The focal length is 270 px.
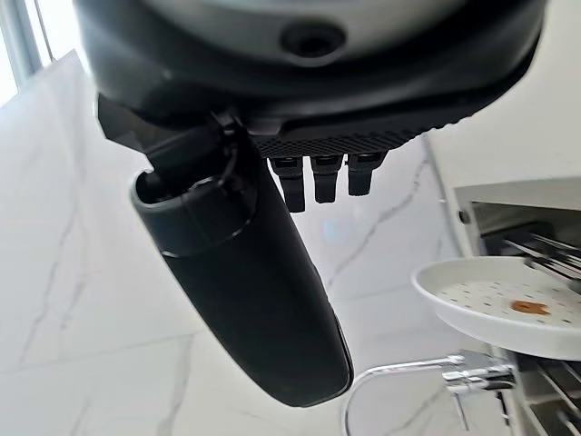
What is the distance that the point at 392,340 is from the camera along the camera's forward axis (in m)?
0.557

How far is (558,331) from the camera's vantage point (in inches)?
6.98

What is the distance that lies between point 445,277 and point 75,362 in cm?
91.7

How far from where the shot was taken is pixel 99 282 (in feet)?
2.245

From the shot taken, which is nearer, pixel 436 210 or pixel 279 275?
pixel 279 275

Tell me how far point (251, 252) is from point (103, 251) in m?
0.764

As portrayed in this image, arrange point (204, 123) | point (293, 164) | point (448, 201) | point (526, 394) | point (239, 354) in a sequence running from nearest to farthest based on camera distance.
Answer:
point (204, 123)
point (239, 354)
point (293, 164)
point (526, 394)
point (448, 201)

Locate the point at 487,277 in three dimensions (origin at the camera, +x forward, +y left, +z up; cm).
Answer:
(28.6, -20.6, -5.2)

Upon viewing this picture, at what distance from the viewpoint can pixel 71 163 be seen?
26.67 inches

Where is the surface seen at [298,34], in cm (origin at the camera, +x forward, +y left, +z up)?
(4.0, -0.1, 2.8)

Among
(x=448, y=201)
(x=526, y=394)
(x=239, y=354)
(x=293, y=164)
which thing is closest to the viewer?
(x=239, y=354)

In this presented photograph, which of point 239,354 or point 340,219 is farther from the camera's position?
point 340,219

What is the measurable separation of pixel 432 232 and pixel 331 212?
0.191 m

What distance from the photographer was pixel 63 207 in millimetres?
695

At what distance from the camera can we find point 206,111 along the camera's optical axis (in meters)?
0.051

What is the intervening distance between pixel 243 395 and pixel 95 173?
0.629 m

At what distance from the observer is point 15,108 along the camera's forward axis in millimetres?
713

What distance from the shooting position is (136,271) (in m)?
0.654

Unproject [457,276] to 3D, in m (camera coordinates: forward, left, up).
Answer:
(0.304, -0.185, -0.054)

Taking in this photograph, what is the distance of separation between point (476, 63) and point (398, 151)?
0.509 m

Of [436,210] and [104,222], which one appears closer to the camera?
[436,210]

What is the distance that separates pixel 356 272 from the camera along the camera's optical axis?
56.2 cm

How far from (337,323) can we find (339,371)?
14 millimetres
